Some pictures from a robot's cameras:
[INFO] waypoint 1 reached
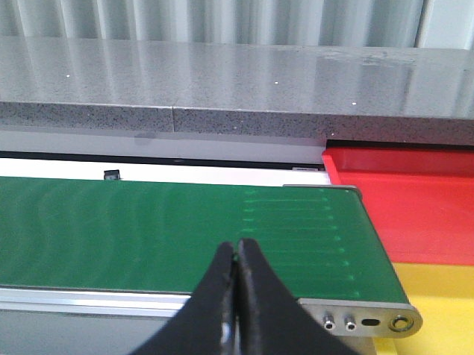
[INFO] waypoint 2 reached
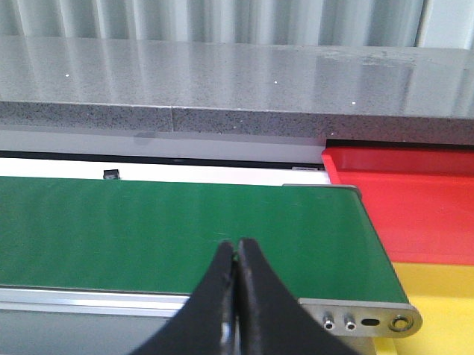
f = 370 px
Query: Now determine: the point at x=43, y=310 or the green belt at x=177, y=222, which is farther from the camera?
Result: The green belt at x=177, y=222
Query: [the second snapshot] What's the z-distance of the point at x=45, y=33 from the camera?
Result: 1014 millimeters
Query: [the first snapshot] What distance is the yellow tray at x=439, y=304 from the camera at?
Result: 330 millimeters
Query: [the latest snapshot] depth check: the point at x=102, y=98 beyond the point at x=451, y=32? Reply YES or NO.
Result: NO
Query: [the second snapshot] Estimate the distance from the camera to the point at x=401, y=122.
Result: 498 millimeters
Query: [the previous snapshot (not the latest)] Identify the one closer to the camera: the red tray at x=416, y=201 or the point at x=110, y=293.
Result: The point at x=110, y=293
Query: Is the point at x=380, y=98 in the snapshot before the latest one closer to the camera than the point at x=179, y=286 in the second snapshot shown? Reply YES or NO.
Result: NO
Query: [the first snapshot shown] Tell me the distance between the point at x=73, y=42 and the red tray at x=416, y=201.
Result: 910 millimeters
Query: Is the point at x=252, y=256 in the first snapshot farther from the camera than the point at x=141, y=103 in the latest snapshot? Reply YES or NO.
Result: NO
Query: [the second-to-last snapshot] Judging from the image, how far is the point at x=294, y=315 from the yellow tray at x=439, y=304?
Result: 317 millimeters
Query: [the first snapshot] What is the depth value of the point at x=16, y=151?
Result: 591 millimeters
